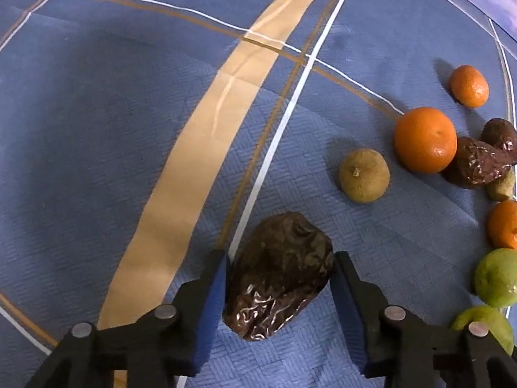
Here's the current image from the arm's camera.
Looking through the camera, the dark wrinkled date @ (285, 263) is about 103 mm away.
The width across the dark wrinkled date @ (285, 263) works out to 33 mm.
